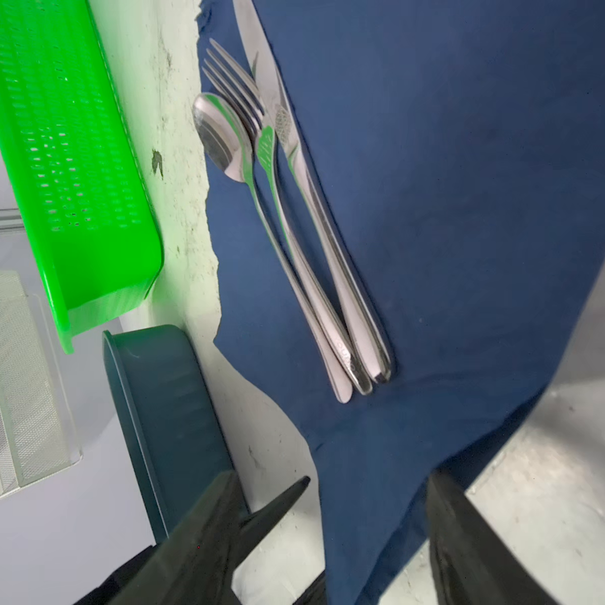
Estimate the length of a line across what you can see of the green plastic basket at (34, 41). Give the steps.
True size ≈ 10.7 cm
Edges: (9, 177), (128, 141)
Apparent size = √((128 - 9)² + (177 - 141)²) = 124 px
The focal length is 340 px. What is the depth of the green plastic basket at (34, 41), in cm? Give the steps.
Distance = focal length · true size / apparent size = 340 · 10.7 / 124 = 29.3 cm
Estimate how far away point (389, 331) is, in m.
0.126
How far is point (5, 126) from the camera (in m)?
0.258
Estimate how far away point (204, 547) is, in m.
0.068
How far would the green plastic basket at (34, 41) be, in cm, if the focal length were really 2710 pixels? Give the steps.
Distance = focal length · true size / apparent size = 2710 · 10.7 / 124 = 233.8 cm
